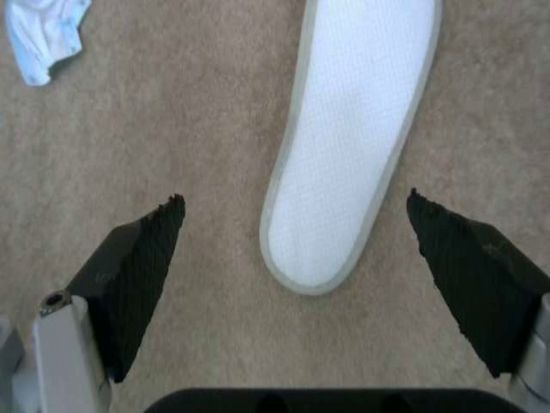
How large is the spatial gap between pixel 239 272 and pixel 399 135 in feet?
0.533

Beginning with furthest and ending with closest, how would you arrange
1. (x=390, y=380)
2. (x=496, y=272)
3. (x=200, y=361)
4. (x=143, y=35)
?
(x=143, y=35)
(x=200, y=361)
(x=390, y=380)
(x=496, y=272)

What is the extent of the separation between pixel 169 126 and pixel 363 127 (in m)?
0.201

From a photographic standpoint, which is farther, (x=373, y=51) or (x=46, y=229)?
(x=46, y=229)

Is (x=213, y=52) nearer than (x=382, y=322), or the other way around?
(x=382, y=322)

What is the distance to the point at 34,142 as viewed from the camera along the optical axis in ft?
1.157

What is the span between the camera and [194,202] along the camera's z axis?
279 mm

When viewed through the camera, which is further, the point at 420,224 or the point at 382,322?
the point at 382,322

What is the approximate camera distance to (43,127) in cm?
35.2

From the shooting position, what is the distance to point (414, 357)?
209mm

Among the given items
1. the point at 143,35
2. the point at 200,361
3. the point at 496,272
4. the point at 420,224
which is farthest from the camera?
the point at 143,35

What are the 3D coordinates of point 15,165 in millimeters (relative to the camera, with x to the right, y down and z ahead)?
(-335, -39, 357)

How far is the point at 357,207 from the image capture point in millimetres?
218

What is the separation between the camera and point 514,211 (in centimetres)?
20.4

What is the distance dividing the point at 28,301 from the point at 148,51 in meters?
0.259

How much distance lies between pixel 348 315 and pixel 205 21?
0.267 m

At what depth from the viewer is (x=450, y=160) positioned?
220 mm

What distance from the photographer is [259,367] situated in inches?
9.48

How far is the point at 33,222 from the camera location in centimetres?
33.6

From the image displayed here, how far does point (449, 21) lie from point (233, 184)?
0.216 metres

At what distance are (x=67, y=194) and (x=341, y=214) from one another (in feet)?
1.042

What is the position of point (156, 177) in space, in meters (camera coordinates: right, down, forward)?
(-0.127, -0.023, 0.295)

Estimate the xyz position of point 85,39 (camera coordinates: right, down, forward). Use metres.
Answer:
(-0.241, -0.158, 0.350)
